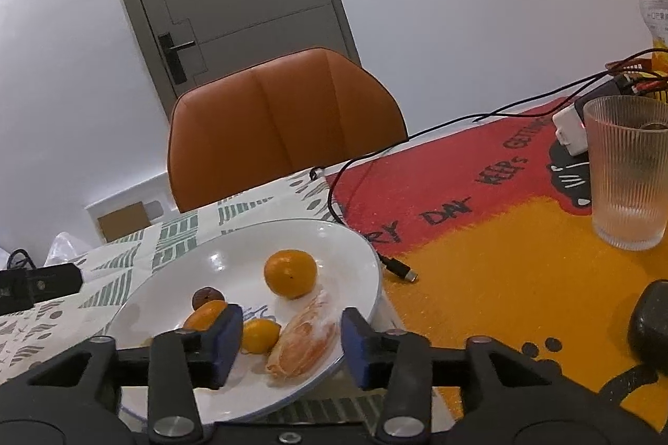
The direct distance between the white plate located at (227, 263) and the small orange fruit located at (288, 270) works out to 81 mm.
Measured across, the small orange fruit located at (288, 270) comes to 37 mm.
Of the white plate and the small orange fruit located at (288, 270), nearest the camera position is the small orange fruit.
